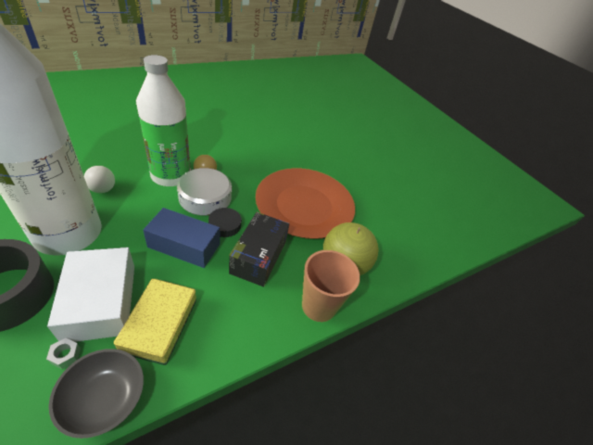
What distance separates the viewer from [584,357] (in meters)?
1.235

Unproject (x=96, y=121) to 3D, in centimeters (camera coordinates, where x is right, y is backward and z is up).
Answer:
(-39.3, -68.5, 19.8)

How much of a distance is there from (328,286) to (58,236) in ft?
1.174

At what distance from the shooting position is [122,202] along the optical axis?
0.552m

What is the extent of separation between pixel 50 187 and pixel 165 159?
0.181 m

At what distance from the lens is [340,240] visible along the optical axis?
0.477m

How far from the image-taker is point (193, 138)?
2.284ft

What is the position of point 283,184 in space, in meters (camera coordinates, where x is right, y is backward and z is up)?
(-0.023, -0.630, 0.068)

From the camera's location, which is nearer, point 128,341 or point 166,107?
point 128,341

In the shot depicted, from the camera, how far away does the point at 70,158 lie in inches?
16.11

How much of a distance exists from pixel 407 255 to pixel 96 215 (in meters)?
0.474

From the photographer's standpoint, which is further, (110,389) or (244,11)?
(244,11)

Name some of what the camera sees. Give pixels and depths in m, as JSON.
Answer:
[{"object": "ball", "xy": [99, 179], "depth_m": 0.531}, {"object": "plate", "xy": [305, 201], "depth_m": 0.613}, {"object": "box", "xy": [182, 237], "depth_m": 0.473}, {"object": "bottle", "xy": [163, 124], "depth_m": 0.509}]

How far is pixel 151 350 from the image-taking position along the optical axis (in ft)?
1.239

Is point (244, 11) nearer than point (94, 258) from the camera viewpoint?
No

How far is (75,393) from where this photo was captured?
1.173 feet

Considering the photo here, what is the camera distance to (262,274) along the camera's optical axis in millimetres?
465

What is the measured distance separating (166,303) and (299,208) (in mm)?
272
